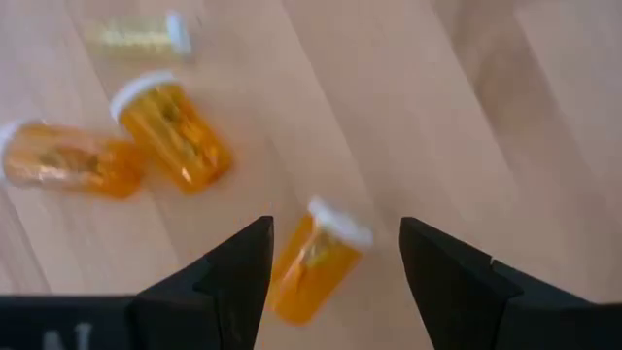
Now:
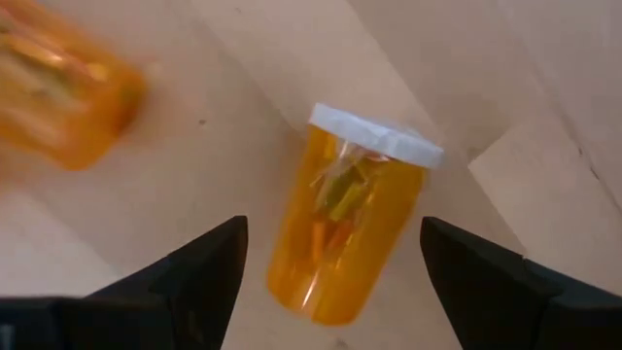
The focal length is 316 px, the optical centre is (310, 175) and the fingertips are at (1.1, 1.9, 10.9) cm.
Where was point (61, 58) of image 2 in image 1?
[198, 141]
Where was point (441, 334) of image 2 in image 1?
out of view
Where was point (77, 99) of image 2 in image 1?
[201, 163]
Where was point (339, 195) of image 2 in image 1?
[314, 253]
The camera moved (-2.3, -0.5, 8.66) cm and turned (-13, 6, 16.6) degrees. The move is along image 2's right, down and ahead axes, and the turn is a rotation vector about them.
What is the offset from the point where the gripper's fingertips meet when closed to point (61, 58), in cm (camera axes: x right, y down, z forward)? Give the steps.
Same point in image 1: (198, 141)
Lens distortion: small
Corrected for the turn = (198, 141) rotated by (13, -6, -16.6) degrees = (138, 105)
Disparity in x = 138 − 61 = 77 px
Pixels from centre = 138 − 310 = -172 px
Depth = (focal length × move right − pixels from centre × move ahead) / disparity = (316 × (-2.3) − (-172) × 8.66) / 77 = (-726.8 − (-1489.52)) / 77 = 762.72 / 77 = 9.9 cm
Right of the camera = (x − centre x) × depth / focal length = (61 − 310) × 9.9 / 316 = -7.8 cm
Down from the camera = (y − centre y) × depth / focal length = (58 − 175) × 9.9 / 316 = -3.7 cm
From the fingertips = (right, down, depth) − fingertips = (-7.8, -3.7, 9.9) − (1.1, 1.9, 10.9) = (-8.9, -5.6, -1.0) cm
Would closing now pinch that exact spot? no
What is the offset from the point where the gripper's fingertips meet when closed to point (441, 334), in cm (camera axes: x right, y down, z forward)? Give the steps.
Same point in image 1: out of view, so can't triangulate
Estimated depth ≈ 15.6 cm
Right of the camera = (x − centre x) × depth / focal length = (441 − 310) × 15.6 / 316 = 6.5 cm
Down from the camera = (y − centre y) × depth / focal length = (334 − 175) × 15.6 / 316 = 7.8 cm
From the fingertips = (right, down, depth) − fingertips = (6.5, 7.8, 15.6) − (1.1, 1.9, 10.9) = (5.4, 5.9, 4.7) cm
Would closing now pinch that exact spot? no
